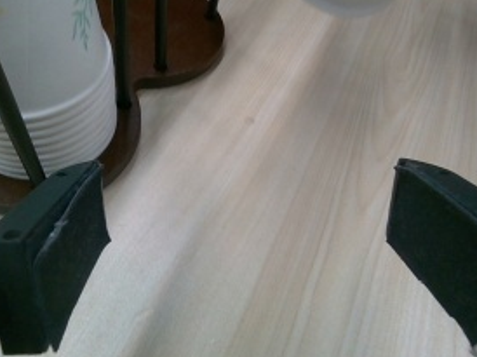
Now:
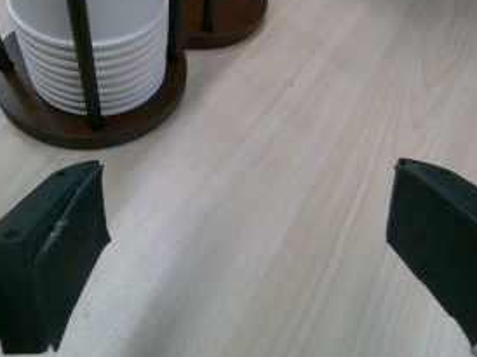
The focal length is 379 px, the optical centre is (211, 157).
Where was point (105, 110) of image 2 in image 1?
[51, 173]
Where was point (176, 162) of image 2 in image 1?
[132, 222]
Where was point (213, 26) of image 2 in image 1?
[167, 64]
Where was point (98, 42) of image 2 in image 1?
[32, 114]
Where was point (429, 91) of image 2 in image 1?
[390, 119]
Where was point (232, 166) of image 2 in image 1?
[192, 221]
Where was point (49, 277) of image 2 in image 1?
on the gripper
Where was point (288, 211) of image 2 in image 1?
[251, 267]
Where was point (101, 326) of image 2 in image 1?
out of view
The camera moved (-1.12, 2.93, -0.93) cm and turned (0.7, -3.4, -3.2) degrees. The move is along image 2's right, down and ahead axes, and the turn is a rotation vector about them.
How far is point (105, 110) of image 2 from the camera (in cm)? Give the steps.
Same point in image 1: (51, 173)
Lens distortion: small
With the camera's turn undone = (51, 173) rotated by (-0.7, 3.4, 3.2) degrees = (76, 169)
Disparity in y = 169 - 110 = 59 px
Pixels from centre = 169 - 157 = 12 px
Depth = (focal length × move down - pixels from centre × move ahead) / disparity = (379 × 2.93 - 12 × (-0.93)) / 59 = (1110.47 - (-11.16)) / 59 = 1121.63 / 59 = 19.0 cm
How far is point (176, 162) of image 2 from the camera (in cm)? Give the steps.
Same point in image 1: (132, 222)
Lens distortion: small
With the camera's turn undone = (132, 222) rotated by (-0.7, 3.4, 3.2) degrees = (151, 222)
Disparity in y = 222 - 162 = 60 px
Pixels from centre = 222 - 157 = 65 px
Depth = (focal length × move down - pixels from centre × move ahead) / disparity = (379 × 2.93 - 65 × (-0.93)) / 60 = (1110.47 - (-60.45)) / 60 = 1170.92 / 60 = 19.5 cm
